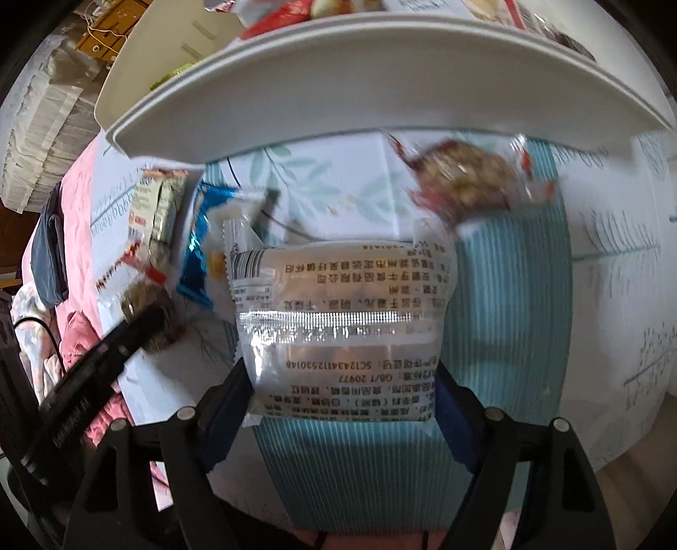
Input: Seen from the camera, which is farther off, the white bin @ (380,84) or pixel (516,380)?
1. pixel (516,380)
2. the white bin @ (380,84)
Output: 1.
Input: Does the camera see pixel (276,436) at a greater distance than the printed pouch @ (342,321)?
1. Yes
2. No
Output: 1.
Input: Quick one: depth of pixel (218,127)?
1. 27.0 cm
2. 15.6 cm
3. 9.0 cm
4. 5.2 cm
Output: 3.
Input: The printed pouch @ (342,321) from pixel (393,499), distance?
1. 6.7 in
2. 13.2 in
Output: 1.
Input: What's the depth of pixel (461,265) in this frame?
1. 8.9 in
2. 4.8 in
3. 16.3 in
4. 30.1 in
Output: 2.
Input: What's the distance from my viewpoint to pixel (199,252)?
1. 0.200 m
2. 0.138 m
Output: 2.
